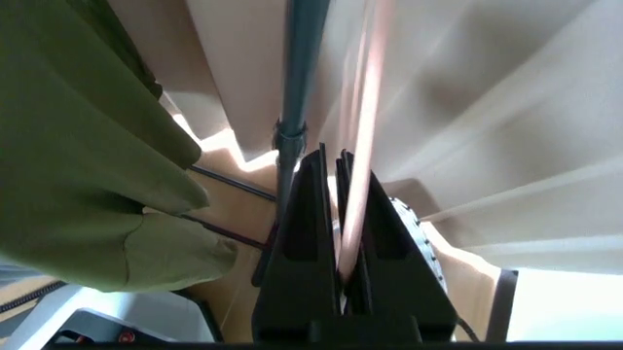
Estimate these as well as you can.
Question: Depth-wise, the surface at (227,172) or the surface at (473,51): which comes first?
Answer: the surface at (473,51)

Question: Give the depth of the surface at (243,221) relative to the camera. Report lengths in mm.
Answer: 1061 mm

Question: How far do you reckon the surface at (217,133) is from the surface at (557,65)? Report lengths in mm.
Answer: 966 mm

